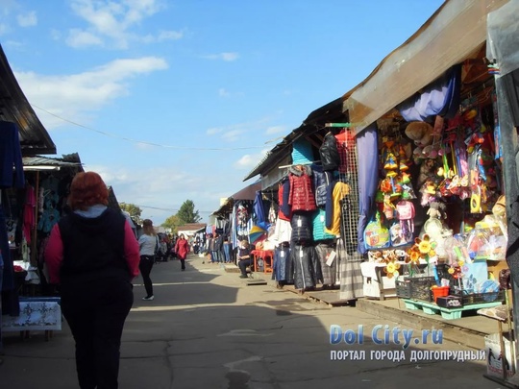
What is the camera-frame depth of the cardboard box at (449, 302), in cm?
596.5
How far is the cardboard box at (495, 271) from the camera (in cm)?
606.2
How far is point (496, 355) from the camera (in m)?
4.152
